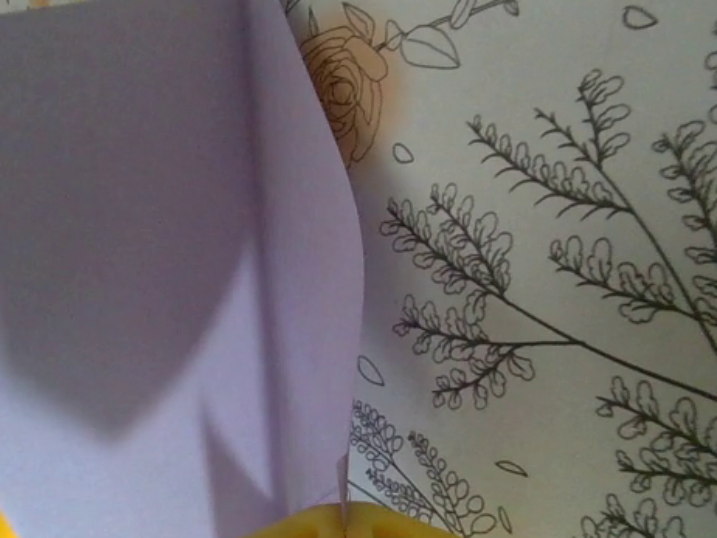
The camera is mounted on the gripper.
Straight-line distance, the surface at 132,200 to the surface at 65,42 in inches? Return JSON.
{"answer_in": 1.0}
distance from camera to the surface at 249,89 in inches? Return JSON.
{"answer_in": 4.6}
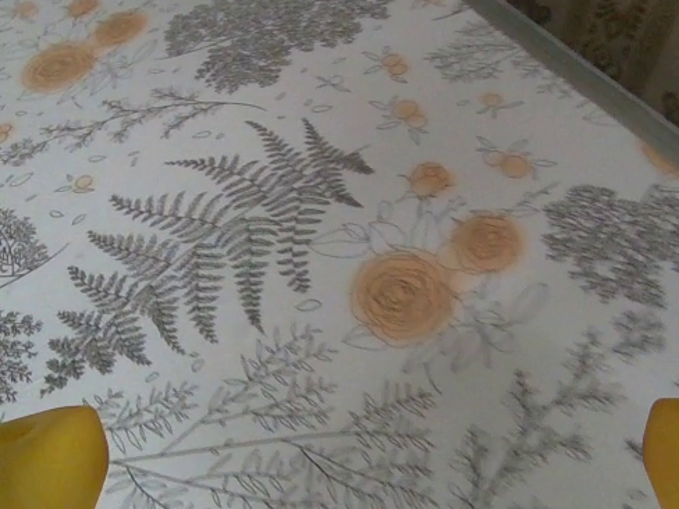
Straight-line distance, the surface at 386,267 to the surface at 586,206 in inches? Return JSON.
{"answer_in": 3.5}
distance from camera to the surface at 188,100 in inches? Return JSON.
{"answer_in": 11.1}
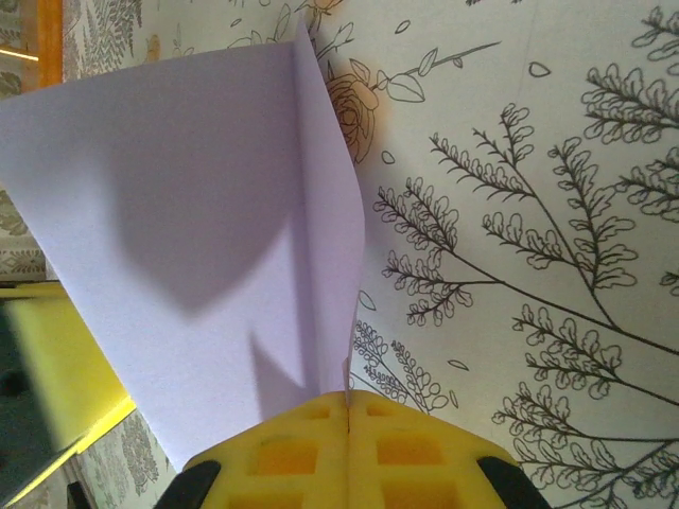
Straight-line distance, the surface at 596,429 to the surface at 598,196 in inches? Return JSON.
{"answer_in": 1.6}
distance from camera to the surface at 418,391 in inches? Return JSON.
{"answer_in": 3.9}
